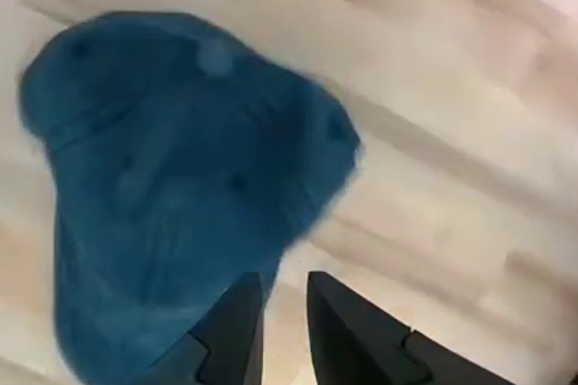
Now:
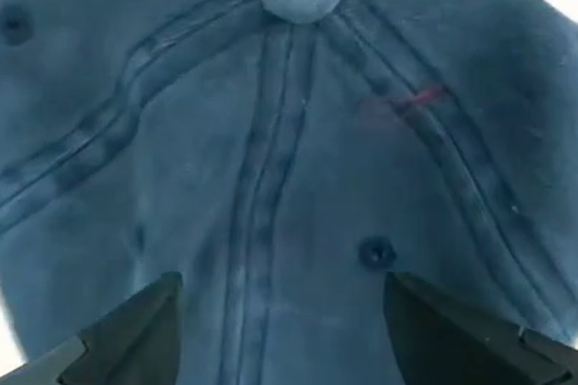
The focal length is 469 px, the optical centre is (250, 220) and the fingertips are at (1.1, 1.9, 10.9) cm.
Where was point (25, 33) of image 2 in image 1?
[85, 56]
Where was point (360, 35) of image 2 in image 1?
[238, 84]
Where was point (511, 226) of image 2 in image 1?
[288, 173]
